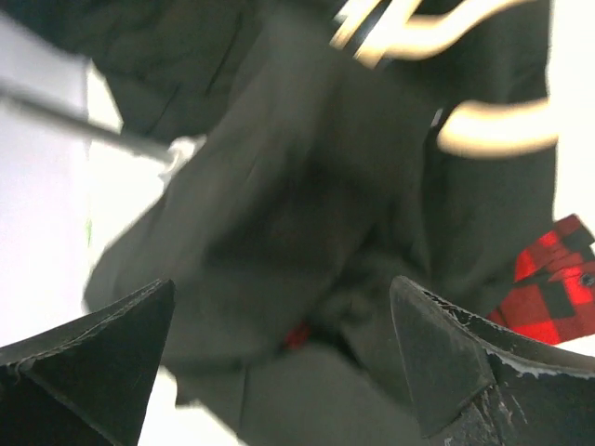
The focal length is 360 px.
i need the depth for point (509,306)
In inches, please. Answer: 13.4
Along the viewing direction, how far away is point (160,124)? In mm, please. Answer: 507
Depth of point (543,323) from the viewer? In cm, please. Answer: 33.0
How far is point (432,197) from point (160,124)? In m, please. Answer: 0.393
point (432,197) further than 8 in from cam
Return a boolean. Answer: true
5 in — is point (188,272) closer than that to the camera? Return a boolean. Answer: false
